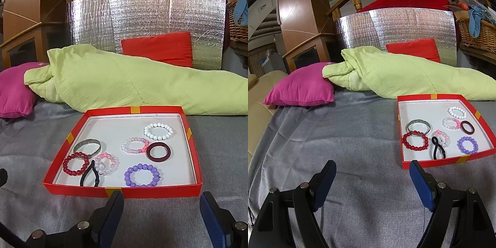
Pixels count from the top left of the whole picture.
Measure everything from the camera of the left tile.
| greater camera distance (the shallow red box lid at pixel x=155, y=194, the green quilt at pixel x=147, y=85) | The green quilt. |
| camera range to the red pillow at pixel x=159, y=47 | 87.4 cm. |
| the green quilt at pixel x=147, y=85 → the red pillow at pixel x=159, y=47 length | 54.3 cm. |
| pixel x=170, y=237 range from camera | 16.9 cm. |
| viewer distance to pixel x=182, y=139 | 34.0 cm. |
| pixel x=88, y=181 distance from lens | 27.7 cm. |
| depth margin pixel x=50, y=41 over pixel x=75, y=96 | 40.1 cm. |
